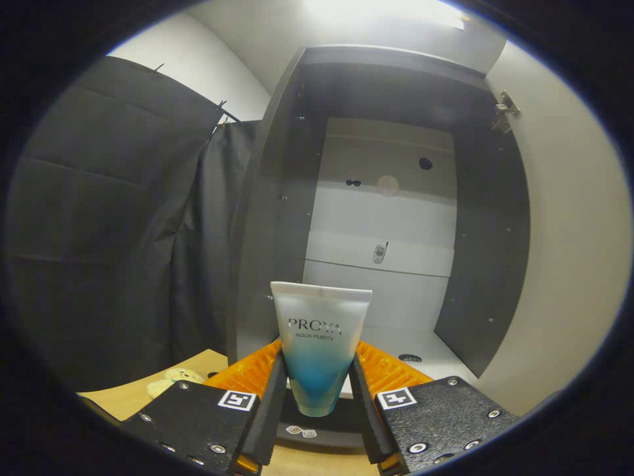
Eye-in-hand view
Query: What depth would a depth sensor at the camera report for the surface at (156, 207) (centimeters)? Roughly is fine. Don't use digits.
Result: seventy-one centimetres
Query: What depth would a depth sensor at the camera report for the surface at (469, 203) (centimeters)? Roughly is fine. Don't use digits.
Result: thirty-eight centimetres
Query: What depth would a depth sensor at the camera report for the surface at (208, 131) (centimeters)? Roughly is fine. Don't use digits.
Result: ninety-two centimetres
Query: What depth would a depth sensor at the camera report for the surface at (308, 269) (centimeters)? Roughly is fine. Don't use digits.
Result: fifty centimetres
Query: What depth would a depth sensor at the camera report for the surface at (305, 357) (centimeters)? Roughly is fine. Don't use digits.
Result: ten centimetres
